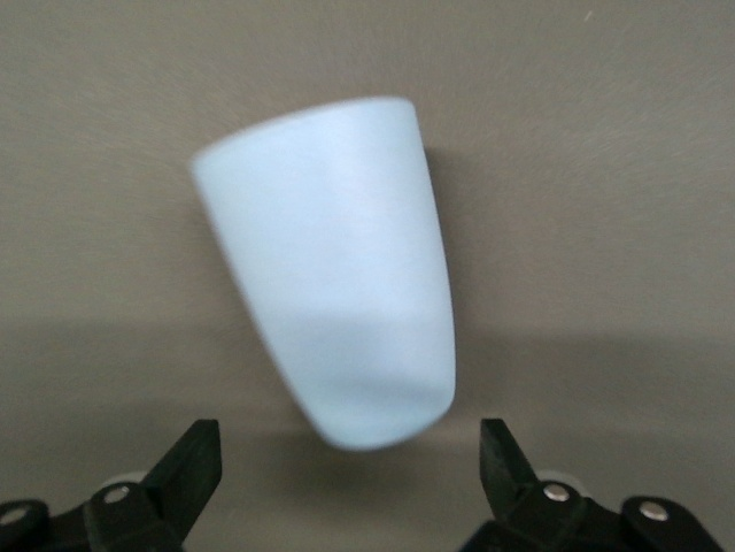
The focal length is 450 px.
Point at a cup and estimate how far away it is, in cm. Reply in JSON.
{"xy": [317, 196], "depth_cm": 13.1}
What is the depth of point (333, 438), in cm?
16.4
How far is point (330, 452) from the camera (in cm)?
20.9
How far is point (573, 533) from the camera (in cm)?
9.2
